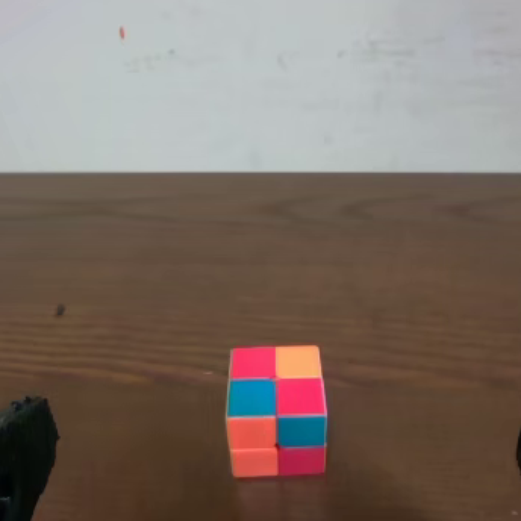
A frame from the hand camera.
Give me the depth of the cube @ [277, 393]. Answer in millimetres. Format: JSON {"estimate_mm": 250}
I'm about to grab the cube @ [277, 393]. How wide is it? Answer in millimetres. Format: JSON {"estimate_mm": 48}
